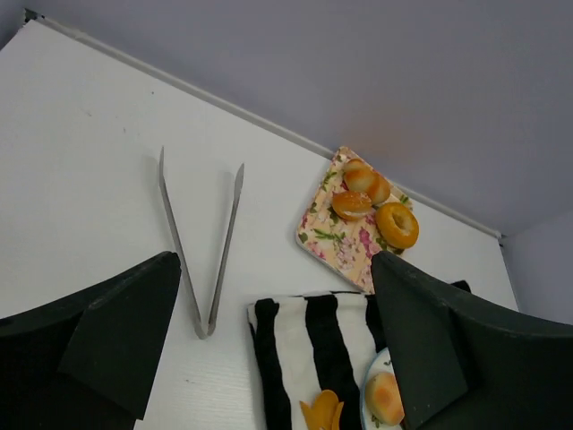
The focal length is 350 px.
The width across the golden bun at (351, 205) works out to 5.2 cm.
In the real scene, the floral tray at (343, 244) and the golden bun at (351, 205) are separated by 7.0 cm, point to point.
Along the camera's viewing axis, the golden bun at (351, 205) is 62.6 cm out.
